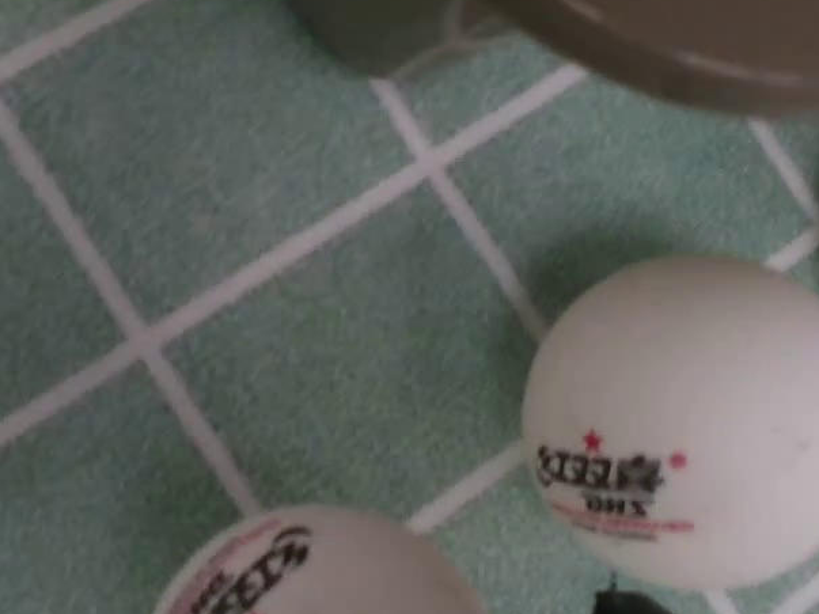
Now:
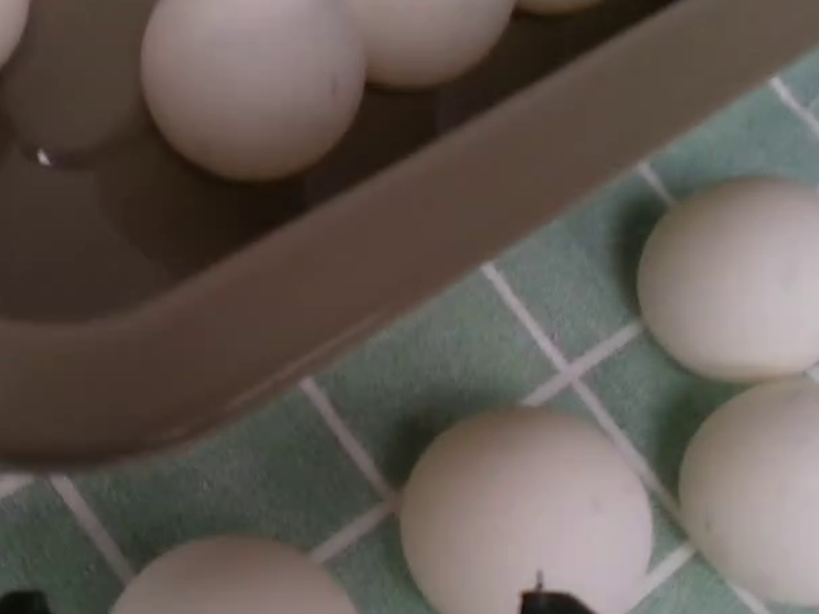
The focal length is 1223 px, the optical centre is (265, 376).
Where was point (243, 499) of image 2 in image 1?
[656, 218]
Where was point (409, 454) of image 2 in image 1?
out of view
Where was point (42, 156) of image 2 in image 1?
out of view
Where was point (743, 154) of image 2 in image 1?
out of view
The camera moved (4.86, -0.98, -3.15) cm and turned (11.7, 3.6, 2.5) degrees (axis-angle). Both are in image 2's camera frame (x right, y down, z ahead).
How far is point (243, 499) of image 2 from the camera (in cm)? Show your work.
Same point in image 1: (656, 218)
Lens distortion: small
Without the rotation = (656, 218) rotated by (-11.7, -3.6, -2.5) degrees = (569, 455)
Parallax in x = 569 - 243 = 326 px
Pixels from centre = 569 - 265 = 304 px
Depth = (focal length * move right - pixels from centre * move ahead) / parallax = (1223 * 4.86 - 304 * (-3.15)) / 326 = (5943.78 - (-957.6)) / 326 = 6901.38 / 326 = 21.2 cm
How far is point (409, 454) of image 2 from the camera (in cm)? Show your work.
Same point in image 1: out of view, so can't triangulate
Estimated depth ~ 22.5 cm
